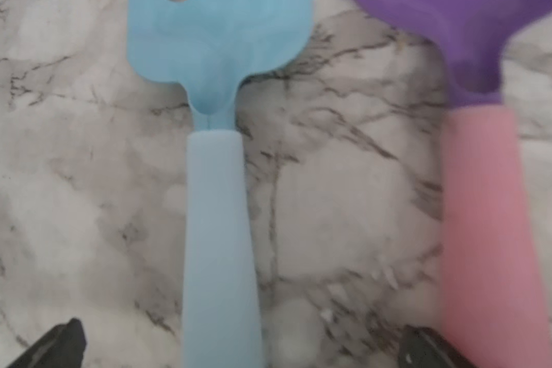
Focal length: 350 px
To set a cup down as far from the pink handle as possible, which side of the image should it go on, right or left? -> Left.
If the pink handle were pushed toward the left edge of the photo, would it get horizontally farther from the pale blue hand rake? -> No.
Using top-left origin pixel coordinates, which of the pink handle or the pale blue hand rake has the maximum vertical coordinate? -> The pink handle.
